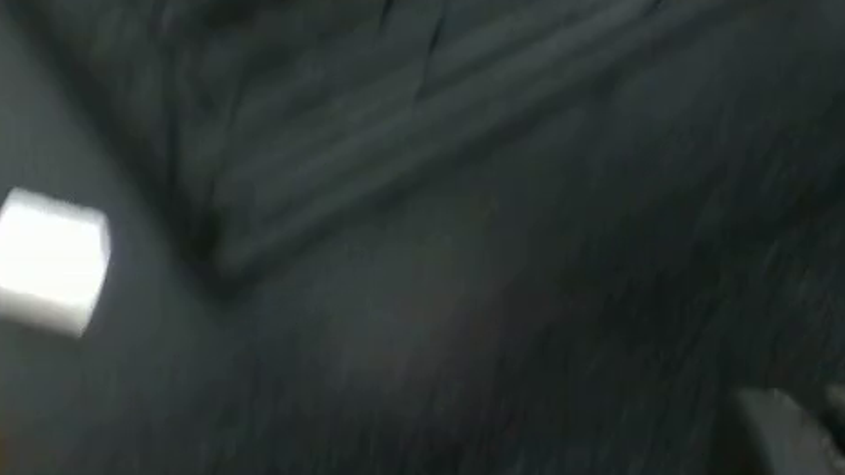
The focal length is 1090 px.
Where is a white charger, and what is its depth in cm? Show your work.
Pixel: (49, 249)
Endpoints: (27, 324), (62, 201)
Apparent size = √((62 - 27)² + (324 - 201)²) = 128 px
Actual size ≈ 5.1 cm
Distance = focal length × actual size / apparent size = 1090 × 5.1 / 128 = 43.4 cm
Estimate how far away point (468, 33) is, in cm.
47.7
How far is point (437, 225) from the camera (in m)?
0.445
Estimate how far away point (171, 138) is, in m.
0.434
